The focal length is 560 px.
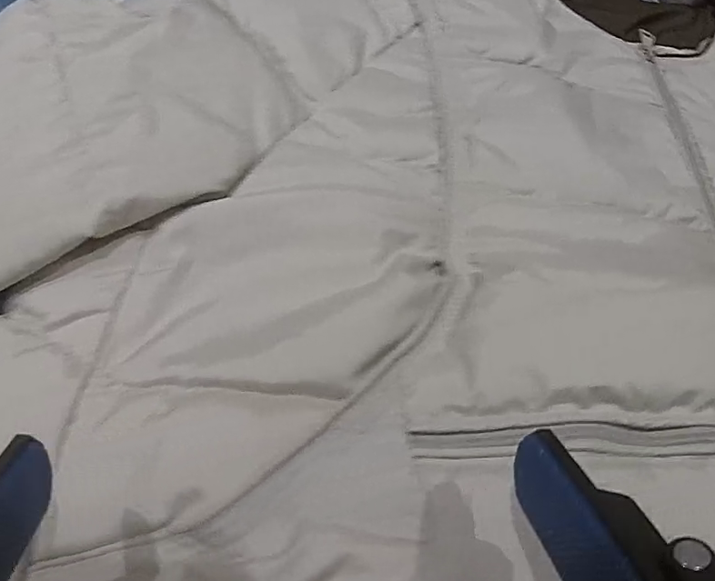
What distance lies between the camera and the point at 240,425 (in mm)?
150

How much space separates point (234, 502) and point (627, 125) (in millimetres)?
252

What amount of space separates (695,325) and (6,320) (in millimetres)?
243

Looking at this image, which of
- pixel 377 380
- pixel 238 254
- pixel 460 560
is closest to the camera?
pixel 460 560

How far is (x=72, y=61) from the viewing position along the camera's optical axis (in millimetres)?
211

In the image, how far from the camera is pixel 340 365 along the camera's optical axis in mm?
163

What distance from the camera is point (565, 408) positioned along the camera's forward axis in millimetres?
153

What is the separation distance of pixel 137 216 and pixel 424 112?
0.133 metres

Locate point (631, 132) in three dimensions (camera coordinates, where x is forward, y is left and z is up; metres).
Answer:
(0.255, -0.143, 0.079)

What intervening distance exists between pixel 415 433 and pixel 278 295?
6.2 centimetres

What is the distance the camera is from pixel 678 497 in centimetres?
13.6

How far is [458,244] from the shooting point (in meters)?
0.201

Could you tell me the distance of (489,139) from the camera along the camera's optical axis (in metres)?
0.235

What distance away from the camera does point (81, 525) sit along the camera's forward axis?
0.134m

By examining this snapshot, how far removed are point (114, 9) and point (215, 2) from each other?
5.5 cm

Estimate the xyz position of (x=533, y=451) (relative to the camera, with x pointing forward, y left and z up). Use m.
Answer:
(0.107, -0.037, -0.033)

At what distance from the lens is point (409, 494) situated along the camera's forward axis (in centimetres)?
14.0

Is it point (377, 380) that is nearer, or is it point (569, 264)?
point (377, 380)

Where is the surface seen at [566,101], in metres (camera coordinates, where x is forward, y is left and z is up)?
(0.254, -0.106, 0.093)

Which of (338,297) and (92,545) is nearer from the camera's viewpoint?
(92,545)

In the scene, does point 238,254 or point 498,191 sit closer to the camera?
point 238,254

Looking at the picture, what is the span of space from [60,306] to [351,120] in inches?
5.49

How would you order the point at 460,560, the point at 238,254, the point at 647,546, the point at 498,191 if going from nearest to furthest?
the point at 647,546 → the point at 460,560 → the point at 238,254 → the point at 498,191
